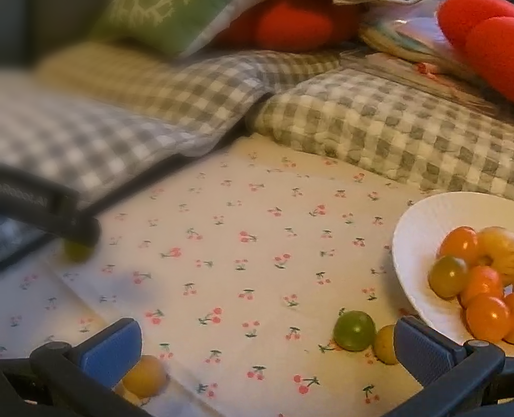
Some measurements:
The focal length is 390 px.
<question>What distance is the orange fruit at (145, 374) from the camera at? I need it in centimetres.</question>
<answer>20.9 centimetres</answer>
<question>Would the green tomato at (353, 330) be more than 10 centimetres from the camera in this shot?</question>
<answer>yep</answer>
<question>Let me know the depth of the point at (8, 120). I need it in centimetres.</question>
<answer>39.2 centimetres</answer>
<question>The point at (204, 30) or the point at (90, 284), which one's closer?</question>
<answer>the point at (90, 284)</answer>
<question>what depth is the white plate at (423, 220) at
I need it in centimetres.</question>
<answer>30.5 centimetres</answer>
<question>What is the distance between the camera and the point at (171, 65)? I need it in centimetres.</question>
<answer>54.2 centimetres</answer>
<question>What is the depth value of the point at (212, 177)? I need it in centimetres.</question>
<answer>41.6 centimetres</answer>
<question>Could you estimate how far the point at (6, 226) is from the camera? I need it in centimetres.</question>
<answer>29.3 centimetres</answer>
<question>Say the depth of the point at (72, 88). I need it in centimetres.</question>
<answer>60.7 centimetres</answer>
